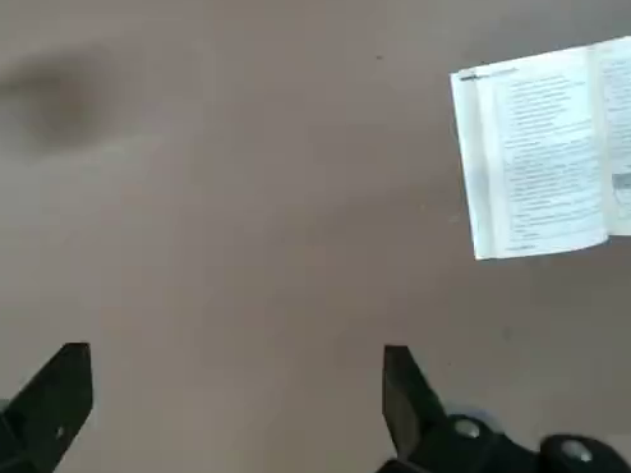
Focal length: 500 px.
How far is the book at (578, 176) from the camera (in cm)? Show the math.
Real size ≈ 23.6 cm
Edge pixels: (561, 50), (588, 245)
Size in the image = sqrt((588 - 561)^2 + (245 - 50)^2) = 197 px
Depth = focal length * real size / size in the image = 500 * 23.6 / 197 = 59.9 cm
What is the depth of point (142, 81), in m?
0.60
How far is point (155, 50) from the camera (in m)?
0.59
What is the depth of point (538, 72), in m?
0.57
